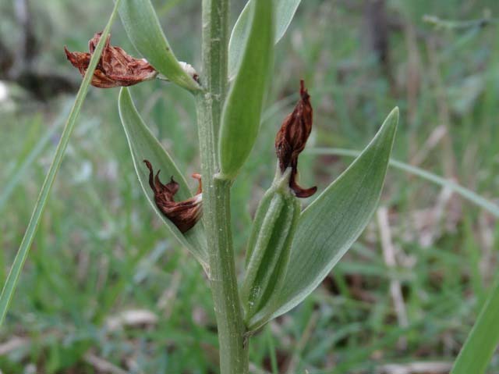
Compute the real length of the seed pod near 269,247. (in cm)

close to 3.0 centimetres

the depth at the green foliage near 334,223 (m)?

Roughly 0.162 metres from the viewpoint.

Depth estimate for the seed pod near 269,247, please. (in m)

It's roughly 0.155 metres from the lens.

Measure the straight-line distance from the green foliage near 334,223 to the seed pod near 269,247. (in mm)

Somewhere around 15 millimetres.

